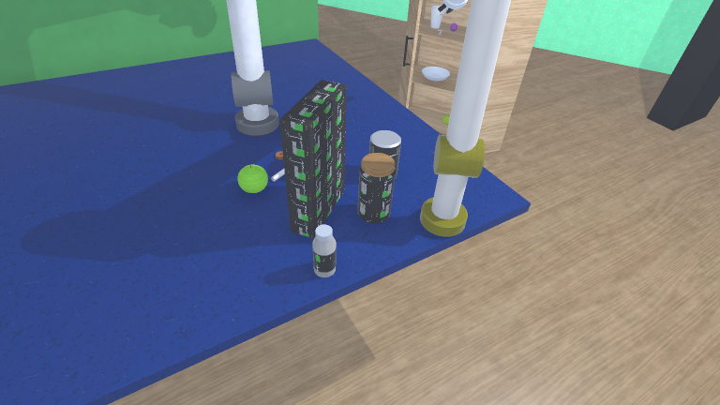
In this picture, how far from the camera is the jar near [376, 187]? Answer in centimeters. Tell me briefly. It's about 81.8 centimeters away.
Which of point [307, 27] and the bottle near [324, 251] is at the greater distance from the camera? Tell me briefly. Farther: point [307, 27]
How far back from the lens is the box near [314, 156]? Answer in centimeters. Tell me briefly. Roughly 73.0 centimeters from the viewpoint.
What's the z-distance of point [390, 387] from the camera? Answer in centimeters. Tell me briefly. That's 127.3 centimeters.
